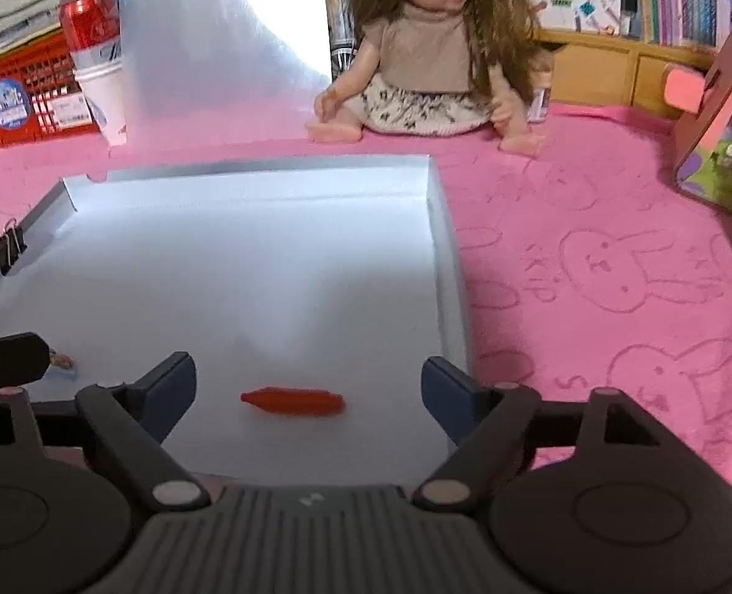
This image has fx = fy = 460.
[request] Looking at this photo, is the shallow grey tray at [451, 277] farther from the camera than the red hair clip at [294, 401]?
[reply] yes
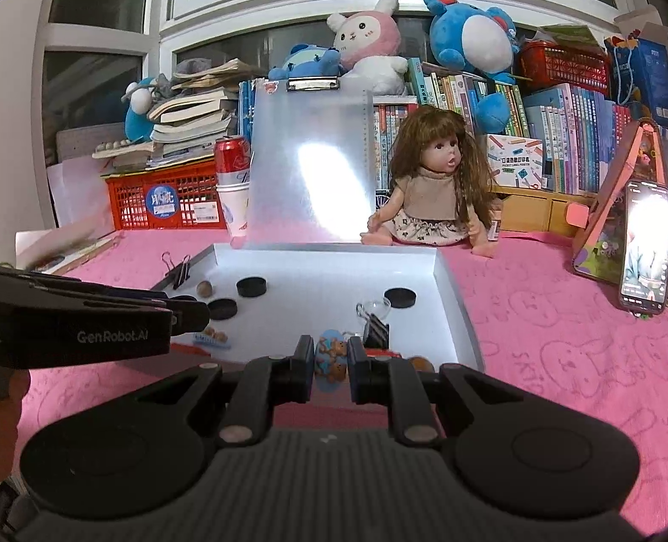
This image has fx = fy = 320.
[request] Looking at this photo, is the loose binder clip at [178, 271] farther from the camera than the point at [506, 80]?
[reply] no
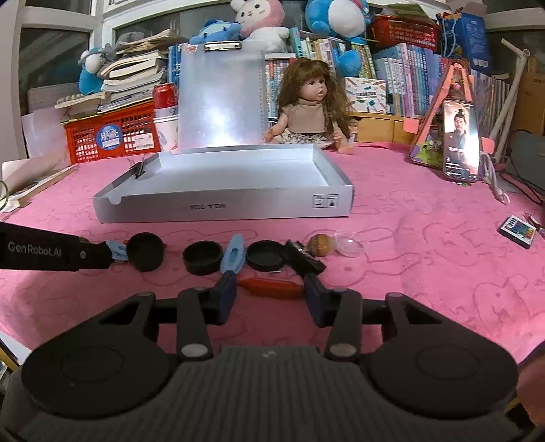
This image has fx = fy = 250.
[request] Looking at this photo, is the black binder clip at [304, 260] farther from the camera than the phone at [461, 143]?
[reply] no
